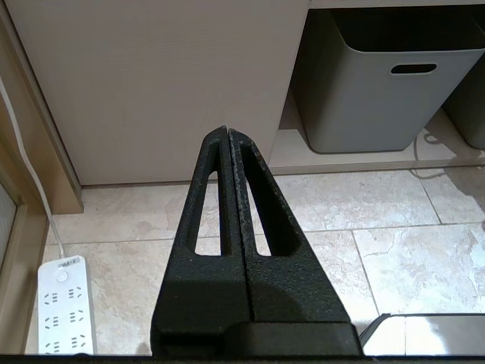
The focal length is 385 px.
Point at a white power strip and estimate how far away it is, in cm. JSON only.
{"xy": [64, 305], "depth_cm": 68.0}
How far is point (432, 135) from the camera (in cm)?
89.8
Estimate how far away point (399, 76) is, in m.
0.672
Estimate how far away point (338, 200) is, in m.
0.840
